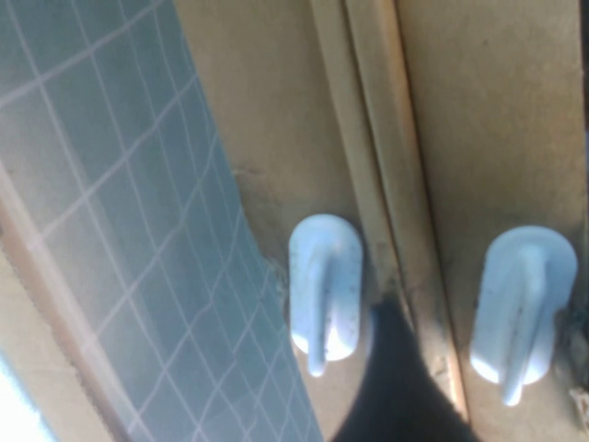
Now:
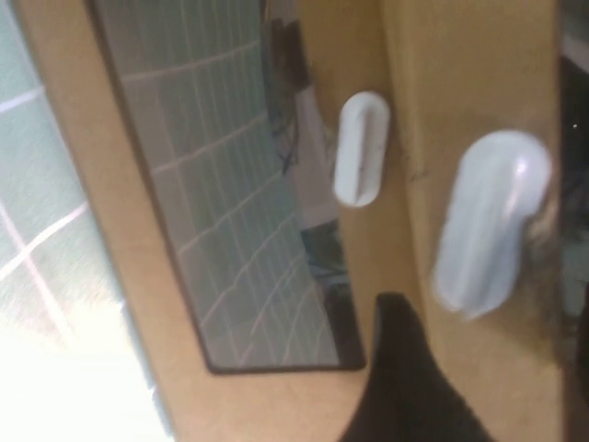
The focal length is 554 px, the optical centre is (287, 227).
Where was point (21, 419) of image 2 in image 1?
out of view
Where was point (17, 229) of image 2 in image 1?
out of view
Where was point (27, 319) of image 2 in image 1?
out of view
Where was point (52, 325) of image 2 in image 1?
out of view
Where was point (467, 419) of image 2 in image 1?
on the gripper
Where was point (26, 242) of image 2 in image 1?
out of view
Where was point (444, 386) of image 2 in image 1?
on the gripper
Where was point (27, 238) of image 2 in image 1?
out of view
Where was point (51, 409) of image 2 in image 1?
out of view
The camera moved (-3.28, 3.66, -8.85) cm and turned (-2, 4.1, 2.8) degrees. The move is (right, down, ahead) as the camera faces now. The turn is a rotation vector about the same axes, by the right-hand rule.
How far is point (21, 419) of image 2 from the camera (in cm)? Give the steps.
Same point in image 1: out of view, so can't triangulate
Depth by eye ≈ 20.4 cm
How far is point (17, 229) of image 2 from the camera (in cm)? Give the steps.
Same point in image 1: out of view, so can't triangulate
Depth by eye ≈ 20.9 cm
